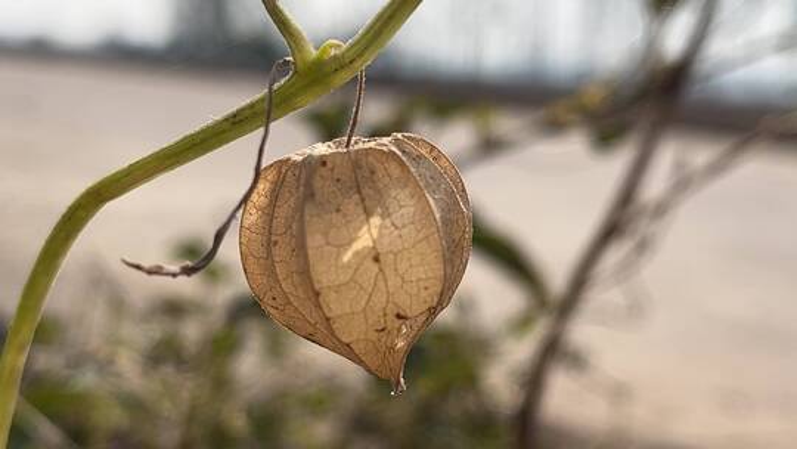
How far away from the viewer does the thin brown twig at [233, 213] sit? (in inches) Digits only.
8.0
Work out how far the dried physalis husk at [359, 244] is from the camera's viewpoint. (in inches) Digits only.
8.8
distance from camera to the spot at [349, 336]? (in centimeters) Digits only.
22.6
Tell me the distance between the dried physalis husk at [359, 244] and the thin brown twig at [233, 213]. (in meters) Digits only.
0.024
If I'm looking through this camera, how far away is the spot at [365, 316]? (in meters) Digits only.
0.227
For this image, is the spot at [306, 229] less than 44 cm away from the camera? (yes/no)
Yes
